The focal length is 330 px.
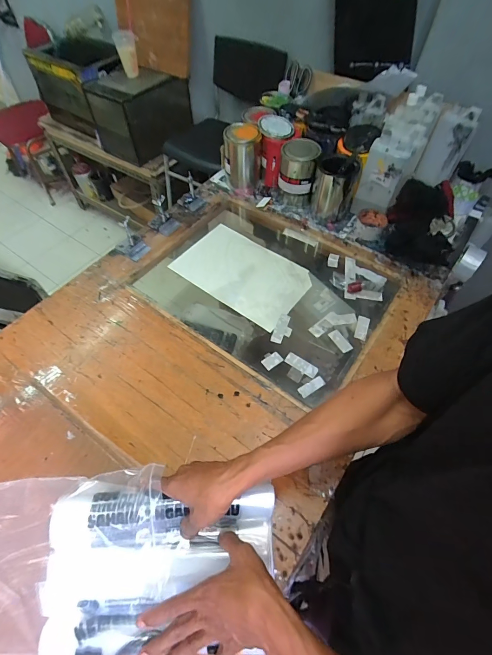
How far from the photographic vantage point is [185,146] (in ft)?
4.590

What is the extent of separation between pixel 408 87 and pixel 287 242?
55.1 cm

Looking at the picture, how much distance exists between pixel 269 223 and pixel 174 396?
592mm

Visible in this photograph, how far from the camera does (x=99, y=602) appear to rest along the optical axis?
412 millimetres

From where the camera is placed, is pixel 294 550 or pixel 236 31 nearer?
pixel 294 550

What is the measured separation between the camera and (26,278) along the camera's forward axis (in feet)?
5.551

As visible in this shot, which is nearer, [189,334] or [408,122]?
[189,334]

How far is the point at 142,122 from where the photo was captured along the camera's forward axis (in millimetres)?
1316

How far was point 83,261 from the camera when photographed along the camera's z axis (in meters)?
1.880

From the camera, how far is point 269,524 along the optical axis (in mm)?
450

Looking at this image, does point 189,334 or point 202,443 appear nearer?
point 202,443

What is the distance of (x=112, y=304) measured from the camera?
765 mm

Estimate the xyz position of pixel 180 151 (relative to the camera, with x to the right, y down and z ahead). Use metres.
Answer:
(-0.241, -0.645, 1.205)

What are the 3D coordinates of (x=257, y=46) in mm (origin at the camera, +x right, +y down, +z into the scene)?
(43, -1059, 1239)

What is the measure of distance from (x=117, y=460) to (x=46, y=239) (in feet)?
5.880

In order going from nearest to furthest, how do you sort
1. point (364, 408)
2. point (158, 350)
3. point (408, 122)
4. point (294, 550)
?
point (364, 408), point (294, 550), point (158, 350), point (408, 122)

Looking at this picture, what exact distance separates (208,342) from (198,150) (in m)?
1.037

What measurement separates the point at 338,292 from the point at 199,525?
26.34 inches

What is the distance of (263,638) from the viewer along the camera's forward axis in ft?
1.081

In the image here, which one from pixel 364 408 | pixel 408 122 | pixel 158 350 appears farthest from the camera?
pixel 408 122

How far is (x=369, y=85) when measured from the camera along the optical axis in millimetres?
871

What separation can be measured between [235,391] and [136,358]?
0.223 m

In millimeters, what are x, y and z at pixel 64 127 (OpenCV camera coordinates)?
(-878, -970, 1590)
